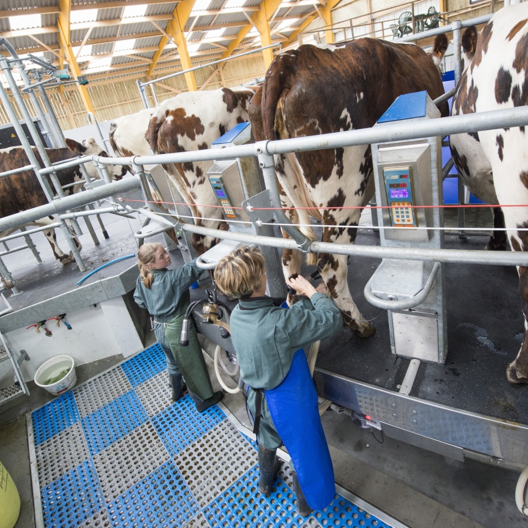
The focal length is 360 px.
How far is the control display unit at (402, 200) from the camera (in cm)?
166.4
